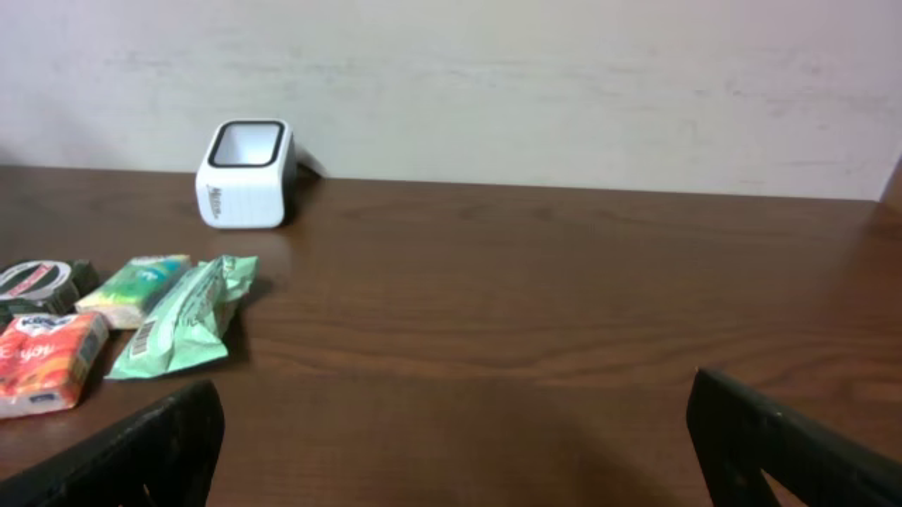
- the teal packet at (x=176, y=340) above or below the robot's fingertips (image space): above
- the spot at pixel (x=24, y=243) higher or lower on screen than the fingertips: higher
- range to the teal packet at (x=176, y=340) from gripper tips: 27 centimetres
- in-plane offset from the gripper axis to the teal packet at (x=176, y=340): left by 18 centimetres, then down by 11 centimetres
